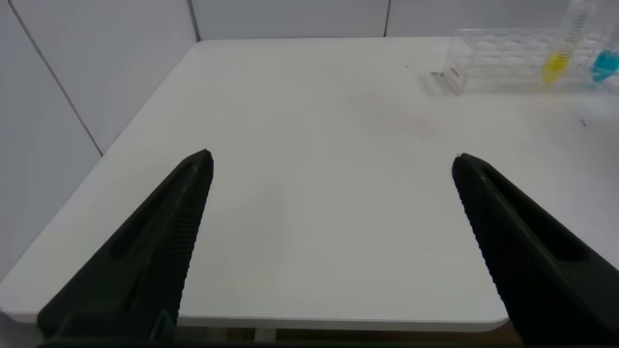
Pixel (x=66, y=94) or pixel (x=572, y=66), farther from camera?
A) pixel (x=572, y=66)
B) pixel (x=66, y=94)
A
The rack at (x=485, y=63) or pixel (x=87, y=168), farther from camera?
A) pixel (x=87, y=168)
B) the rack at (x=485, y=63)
B
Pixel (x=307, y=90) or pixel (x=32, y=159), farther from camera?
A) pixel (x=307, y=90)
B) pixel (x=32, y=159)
A
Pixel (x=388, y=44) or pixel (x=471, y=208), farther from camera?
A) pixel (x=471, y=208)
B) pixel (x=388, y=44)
B
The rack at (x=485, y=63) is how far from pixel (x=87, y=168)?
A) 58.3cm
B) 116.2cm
A
